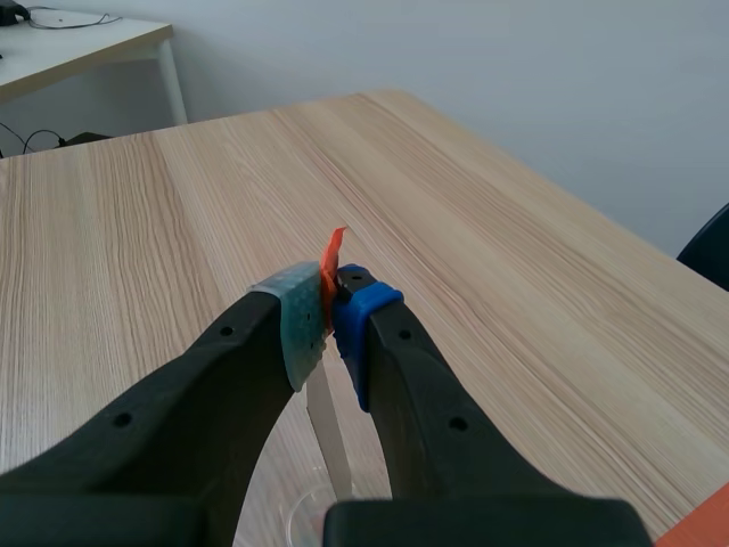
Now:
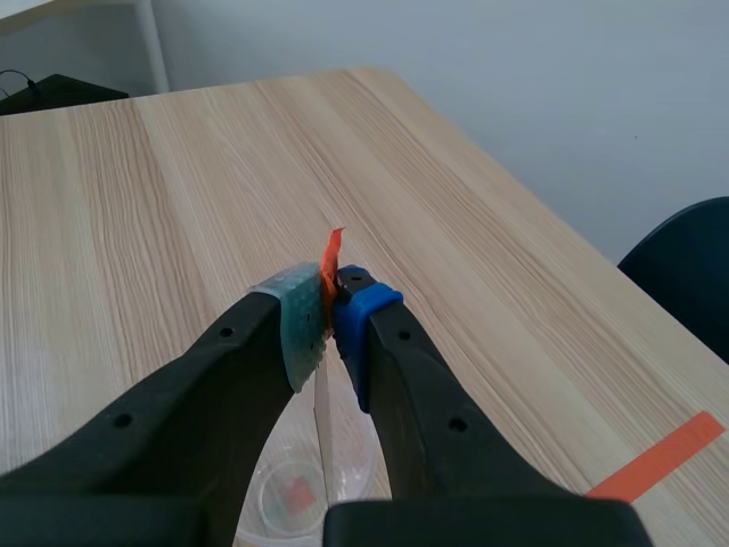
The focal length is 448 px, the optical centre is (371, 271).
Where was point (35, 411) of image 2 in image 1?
[35, 437]
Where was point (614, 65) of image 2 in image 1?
[635, 70]
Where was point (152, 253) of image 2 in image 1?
[167, 270]
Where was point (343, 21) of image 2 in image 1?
[355, 55]
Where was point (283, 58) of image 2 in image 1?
[299, 97]
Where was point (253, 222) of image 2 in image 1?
[273, 235]
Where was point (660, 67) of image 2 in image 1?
[684, 67]
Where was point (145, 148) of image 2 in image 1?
[162, 174]
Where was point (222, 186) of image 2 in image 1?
[240, 203]
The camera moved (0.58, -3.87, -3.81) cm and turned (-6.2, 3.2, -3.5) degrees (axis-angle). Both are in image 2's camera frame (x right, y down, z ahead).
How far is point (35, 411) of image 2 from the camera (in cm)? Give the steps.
In image 1: (35, 437)
Lens distortion: small
Without the rotation = (35, 437) rotated by (6.2, -3.2, 3.5) degrees = (-3, 368)
Shift in y = 368 − 411 = -43 px
Pixels from centre = 368 − 271 = 97 px
Depth = (focal length × move down − pixels from centre × move ahead) ÷ shift = (448 × (-3.87) − 97 × (-3.81)) ÷ (-43) = (-1733.76 − (-369.57)) ÷ (-43) = -1364.19 ÷ (-43) = 31.7 cm
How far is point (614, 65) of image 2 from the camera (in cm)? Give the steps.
In image 1: (635, 70)
Lens distortion: small
Without the rotation = (635, 70) rotated by (6.2, -3.2, 3.5) degrees = (629, 33)
Shift in y = 33 − 65 = -32 px
Pixels from centre = 33 − 271 = -238 px
Depth = (focal length × move down − pixels from centre × move ahead) ÷ shift = (448 × (-3.87) − (-238) × (-3.81)) ÷ (-32) = (-1733.76 − 906.78) ÷ (-32) = -2640.54 ÷ (-32) = 82.5 cm
